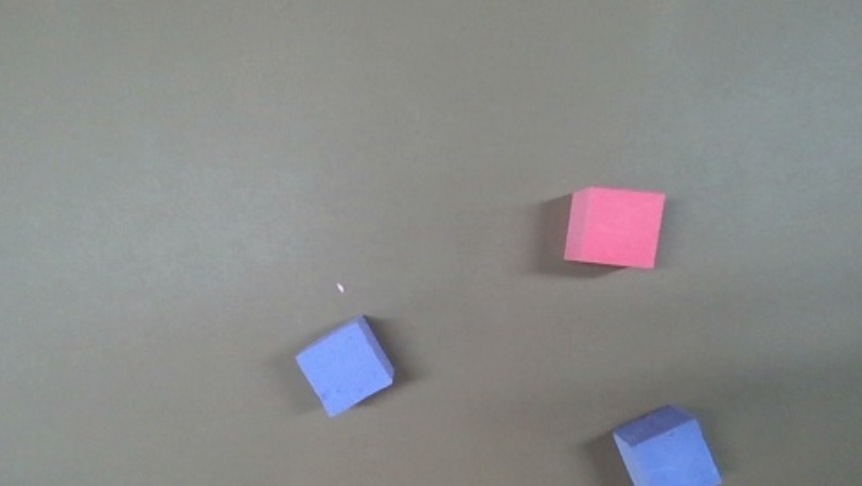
**Question:** distance from camera to the light blue block at column 347, row 367? Tell me briefly.
**Answer:** Its depth is about 57.2 centimeters.

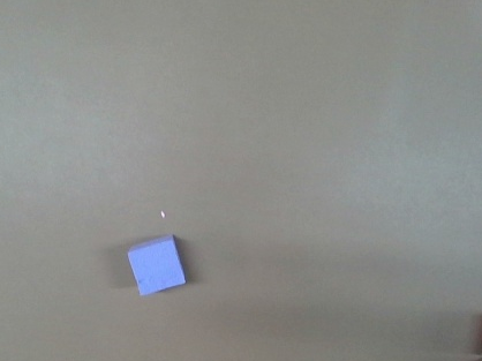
**Question:** distance from camera to the light blue block at column 155, row 260? Tell me briefly.
**Answer:** Its depth is about 57.9 centimeters.

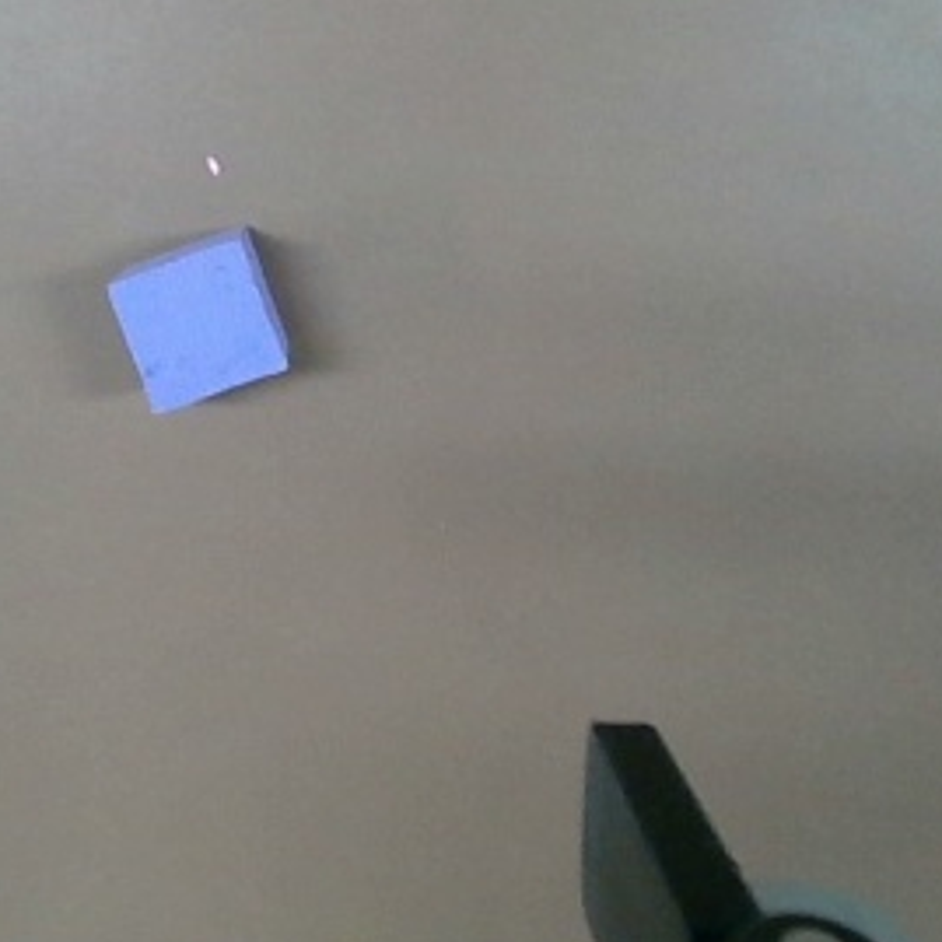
**Question:** distance from camera to the light blue block at column 197, row 313? Tell me briefly.
**Answer:** Its depth is about 57.8 centimeters.

